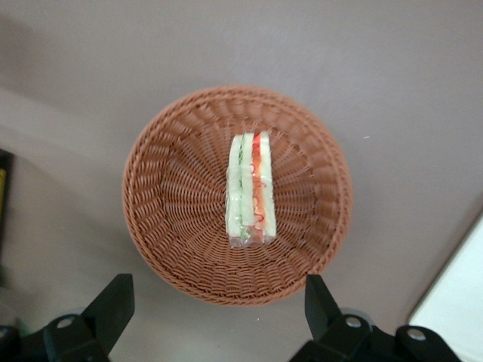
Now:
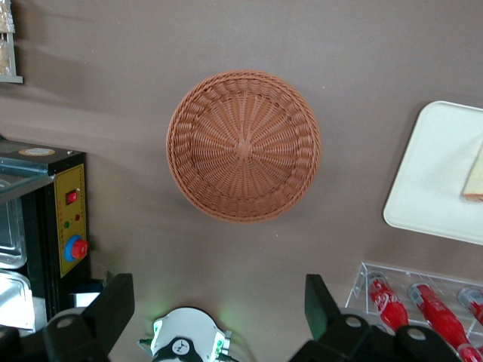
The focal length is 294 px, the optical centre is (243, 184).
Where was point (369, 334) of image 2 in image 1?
on the gripper
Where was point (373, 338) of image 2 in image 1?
on the gripper
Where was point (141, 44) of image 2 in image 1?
[120, 20]
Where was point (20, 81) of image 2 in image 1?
out of view
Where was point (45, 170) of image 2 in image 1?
out of view
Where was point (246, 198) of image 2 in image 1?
[226, 265]
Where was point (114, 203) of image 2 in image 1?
[42, 230]
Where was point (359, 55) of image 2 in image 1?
[427, 104]
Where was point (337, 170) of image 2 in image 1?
[360, 253]
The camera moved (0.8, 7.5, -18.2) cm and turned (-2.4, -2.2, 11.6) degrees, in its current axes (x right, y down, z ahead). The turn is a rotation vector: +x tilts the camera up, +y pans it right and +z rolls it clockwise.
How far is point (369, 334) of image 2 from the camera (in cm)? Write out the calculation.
Match in image 1: it moves with the camera, so can't triangulate
Depth ≈ 9.8 cm
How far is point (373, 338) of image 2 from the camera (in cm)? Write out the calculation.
Match in image 1: it moves with the camera, so can't triangulate
Depth ≈ 10.0 cm
